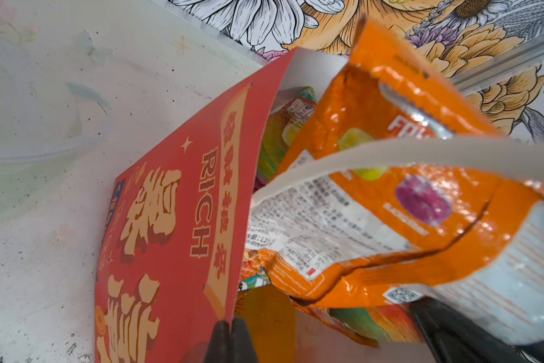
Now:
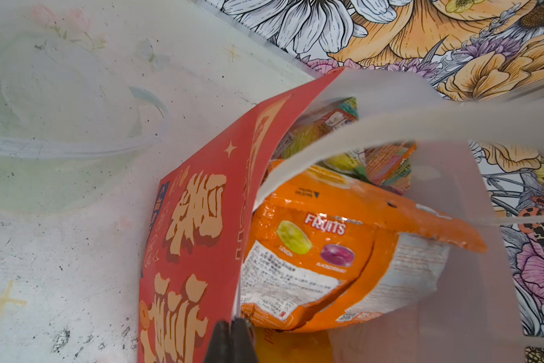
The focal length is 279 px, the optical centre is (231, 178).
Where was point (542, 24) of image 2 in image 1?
[474, 14]
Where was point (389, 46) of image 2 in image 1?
[339, 37]
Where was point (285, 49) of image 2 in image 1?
[239, 41]
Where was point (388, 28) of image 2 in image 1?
[337, 19]
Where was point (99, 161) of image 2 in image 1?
[32, 165]
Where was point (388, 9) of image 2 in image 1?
[335, 0]
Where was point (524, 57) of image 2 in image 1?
[461, 46]
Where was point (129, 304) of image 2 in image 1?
[74, 319]
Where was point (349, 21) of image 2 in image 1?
[300, 11]
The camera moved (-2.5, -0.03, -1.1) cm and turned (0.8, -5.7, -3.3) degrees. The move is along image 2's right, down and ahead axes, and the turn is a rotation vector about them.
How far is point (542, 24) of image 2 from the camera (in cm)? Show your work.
In image 1: (474, 14)
Lens distortion: small, but non-square pixels can throw off triangulation
Depth ~ 49.1 cm
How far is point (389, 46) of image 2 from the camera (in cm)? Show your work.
In image 1: (339, 37)
Lens distortion: small, but non-square pixels can throw off triangulation
Depth ~ 55.7 cm
